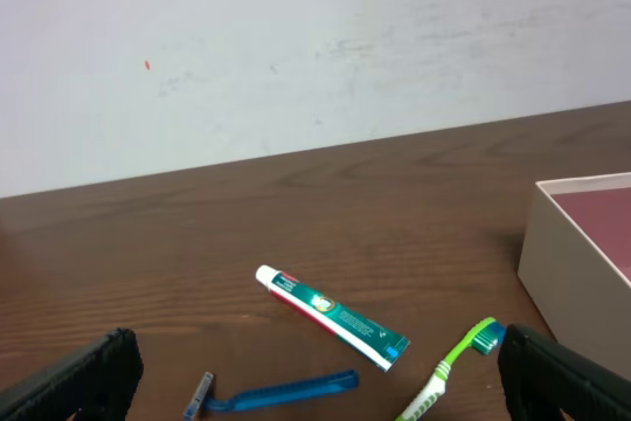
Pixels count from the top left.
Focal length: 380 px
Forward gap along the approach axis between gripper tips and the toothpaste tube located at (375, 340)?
13.7 centimetres.
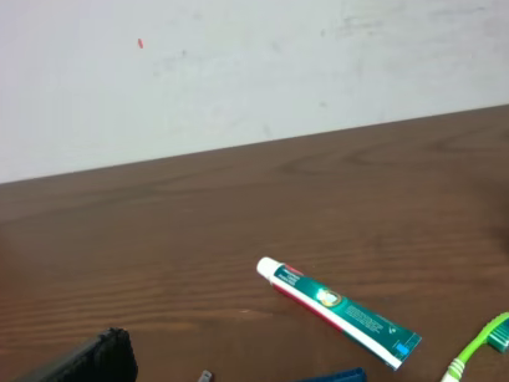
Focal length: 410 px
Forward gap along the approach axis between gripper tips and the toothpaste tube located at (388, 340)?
13.6 centimetres.
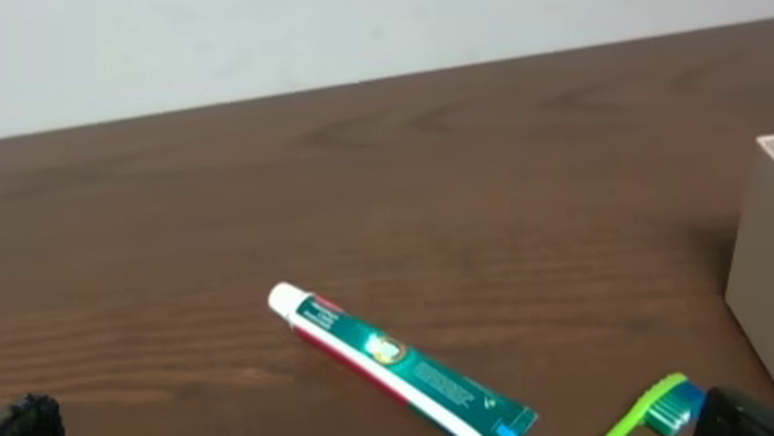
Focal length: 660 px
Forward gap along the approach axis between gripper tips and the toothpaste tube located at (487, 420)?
13.4 centimetres.
